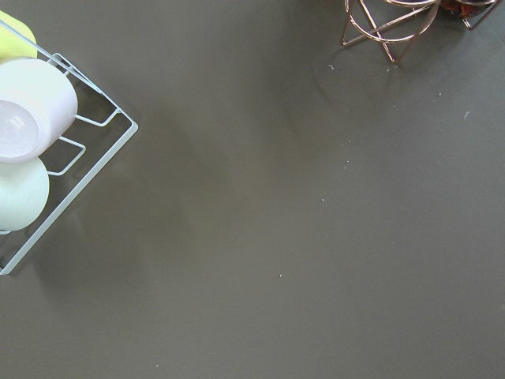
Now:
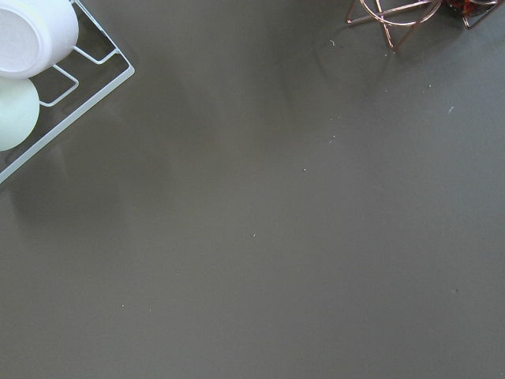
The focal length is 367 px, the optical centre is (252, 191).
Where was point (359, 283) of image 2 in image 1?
[399, 311]
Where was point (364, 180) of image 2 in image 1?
[387, 202]
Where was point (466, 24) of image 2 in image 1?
[467, 25]
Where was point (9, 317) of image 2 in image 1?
out of view
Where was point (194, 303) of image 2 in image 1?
[229, 354]
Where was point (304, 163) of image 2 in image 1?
[321, 193]
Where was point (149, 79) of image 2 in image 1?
[153, 132]
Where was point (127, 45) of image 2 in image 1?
[127, 102]
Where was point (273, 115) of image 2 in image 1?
[281, 149]
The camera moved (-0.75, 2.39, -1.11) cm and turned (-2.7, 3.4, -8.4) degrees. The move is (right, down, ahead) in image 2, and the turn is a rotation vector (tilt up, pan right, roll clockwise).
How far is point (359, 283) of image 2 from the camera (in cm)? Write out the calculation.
In image 1: (399, 311)
Lens distortion: small
With the camera's turn undone = (399, 311) rotated by (2.7, -3.4, 8.4) degrees = (355, 308)
Disparity in y = 308 − 283 = 25 px
Pixels from centre = 308 − 191 = 117 px
Depth = (focal length × move down − pixels from centre × move ahead) ÷ disparity = (367 × 2.39 − 117 × (-1.11)) ÷ 25 = (877.13 − (-129.87)) ÷ 25 = 1007 ÷ 25 = 40.3 cm
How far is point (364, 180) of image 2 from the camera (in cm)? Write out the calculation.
In image 1: (387, 202)
Lens distortion: small
With the camera's turn undone = (387, 202) rotated by (2.7, -3.4, 8.4) degrees = (361, 202)
Disparity in y = 202 − 180 = 22 px
Pixels from centre = 202 − 191 = 11 px
Depth = (focal length × move down − pixels from centre × move ahead) ÷ disparity = (367 × 2.39 − 11 × (-1.11)) ÷ 22 = (877.13 − (-12.21)) ÷ 22 = 889.34 ÷ 22 = 40.4 cm
